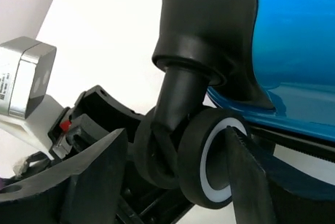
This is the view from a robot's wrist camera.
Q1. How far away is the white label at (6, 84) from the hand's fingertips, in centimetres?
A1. ~10.5 centimetres

